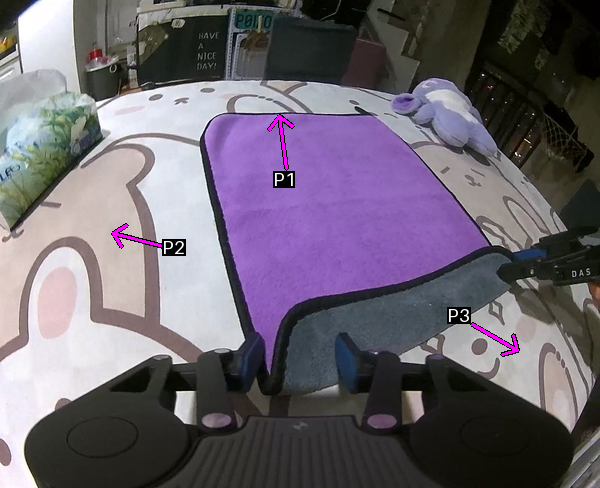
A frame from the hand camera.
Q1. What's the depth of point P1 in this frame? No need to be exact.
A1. 33 centimeters.

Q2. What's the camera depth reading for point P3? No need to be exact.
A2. 21 centimeters.

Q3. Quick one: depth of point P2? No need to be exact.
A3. 20 centimeters.

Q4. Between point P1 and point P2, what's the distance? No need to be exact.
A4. 26 centimeters.

